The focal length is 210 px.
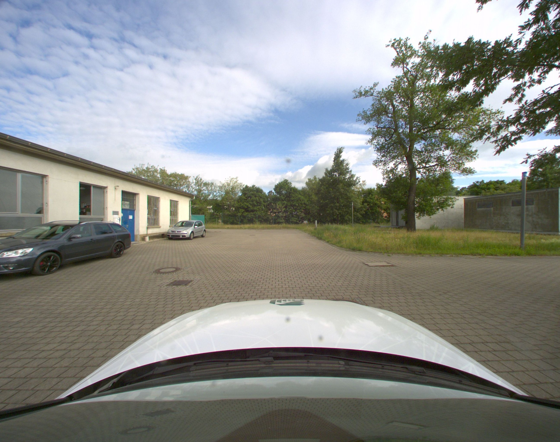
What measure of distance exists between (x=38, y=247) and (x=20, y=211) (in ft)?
12.0

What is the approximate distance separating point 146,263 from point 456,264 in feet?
34.3

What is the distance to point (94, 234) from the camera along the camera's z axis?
7616 mm

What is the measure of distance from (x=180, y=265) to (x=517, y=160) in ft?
30.9

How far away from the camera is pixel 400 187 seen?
20503 mm

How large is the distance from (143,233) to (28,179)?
7.13 m

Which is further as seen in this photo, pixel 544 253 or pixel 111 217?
pixel 111 217

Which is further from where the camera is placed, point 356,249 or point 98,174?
point 98,174

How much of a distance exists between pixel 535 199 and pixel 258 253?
25637mm

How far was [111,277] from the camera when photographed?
5.77m

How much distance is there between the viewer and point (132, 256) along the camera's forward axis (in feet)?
28.3

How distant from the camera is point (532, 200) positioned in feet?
62.6

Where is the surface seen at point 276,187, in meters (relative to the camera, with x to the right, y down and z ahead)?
(-1.84, -7.84, 52.27)

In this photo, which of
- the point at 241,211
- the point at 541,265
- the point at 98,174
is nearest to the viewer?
the point at 541,265

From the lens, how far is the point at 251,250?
1047cm

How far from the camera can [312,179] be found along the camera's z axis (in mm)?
51424

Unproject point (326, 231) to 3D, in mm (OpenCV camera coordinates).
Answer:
(3358, 952, 16530)

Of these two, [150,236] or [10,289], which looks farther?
[150,236]

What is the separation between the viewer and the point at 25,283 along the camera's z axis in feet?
16.6

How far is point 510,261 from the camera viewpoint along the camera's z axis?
7138 mm

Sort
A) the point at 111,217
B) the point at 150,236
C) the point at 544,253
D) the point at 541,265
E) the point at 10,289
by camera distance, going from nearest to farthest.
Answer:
the point at 10,289, the point at 541,265, the point at 544,253, the point at 111,217, the point at 150,236

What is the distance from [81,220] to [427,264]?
12.9 meters

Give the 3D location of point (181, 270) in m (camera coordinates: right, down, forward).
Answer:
(-3.23, 1.58, 6.61)
